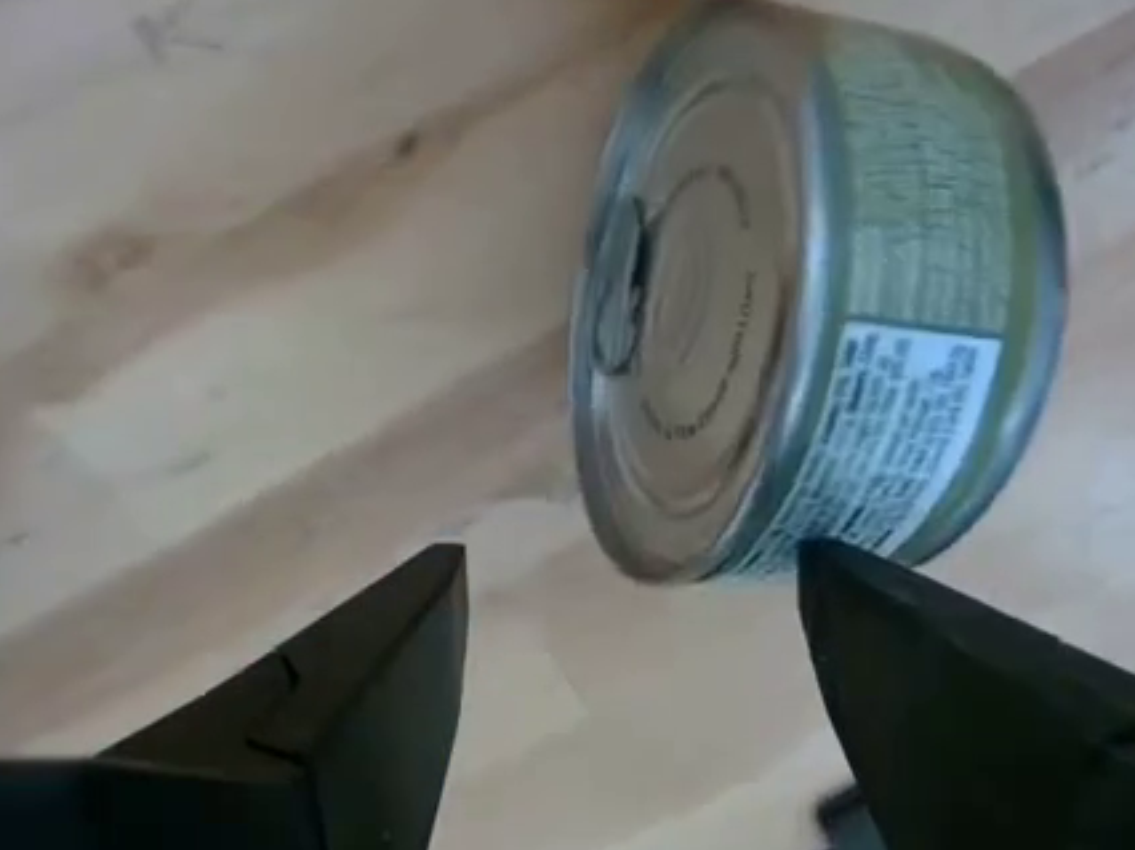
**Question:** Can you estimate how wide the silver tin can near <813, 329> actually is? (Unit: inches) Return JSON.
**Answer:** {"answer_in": 3.0}

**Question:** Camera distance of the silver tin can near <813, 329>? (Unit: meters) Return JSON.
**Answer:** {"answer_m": 0.100}

